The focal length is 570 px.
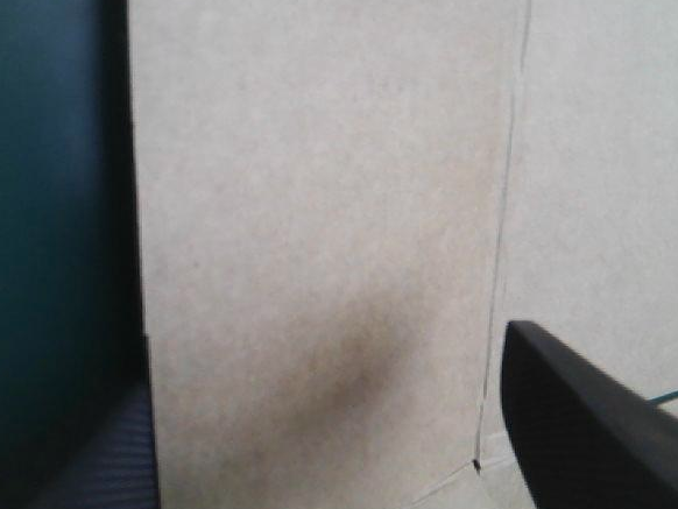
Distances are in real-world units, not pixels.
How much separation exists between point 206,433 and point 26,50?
7.6 centimetres

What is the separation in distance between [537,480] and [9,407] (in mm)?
93

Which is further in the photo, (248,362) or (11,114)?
(248,362)

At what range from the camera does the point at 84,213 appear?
3.94 inches

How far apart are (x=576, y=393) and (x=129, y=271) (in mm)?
78

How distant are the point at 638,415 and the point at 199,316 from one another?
2.90 inches

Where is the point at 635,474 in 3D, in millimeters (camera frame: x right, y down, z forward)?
(36, 26, 72)

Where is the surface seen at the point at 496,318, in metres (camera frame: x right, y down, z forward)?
(0.041, 0.017, 0.152)

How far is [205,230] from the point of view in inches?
4.16

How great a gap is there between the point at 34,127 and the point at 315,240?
0.176ft

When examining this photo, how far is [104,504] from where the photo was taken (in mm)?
81

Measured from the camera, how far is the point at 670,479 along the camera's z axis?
6.6 cm

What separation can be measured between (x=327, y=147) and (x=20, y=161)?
0.054 metres

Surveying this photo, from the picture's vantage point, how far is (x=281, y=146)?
109 mm

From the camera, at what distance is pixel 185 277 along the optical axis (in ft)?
0.349

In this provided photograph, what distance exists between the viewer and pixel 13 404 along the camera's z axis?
10.3cm

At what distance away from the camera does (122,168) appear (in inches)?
3.96

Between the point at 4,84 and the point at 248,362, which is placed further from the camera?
the point at 248,362

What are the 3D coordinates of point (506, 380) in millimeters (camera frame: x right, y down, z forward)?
(34, 25, 118)

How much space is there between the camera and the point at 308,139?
0.364ft
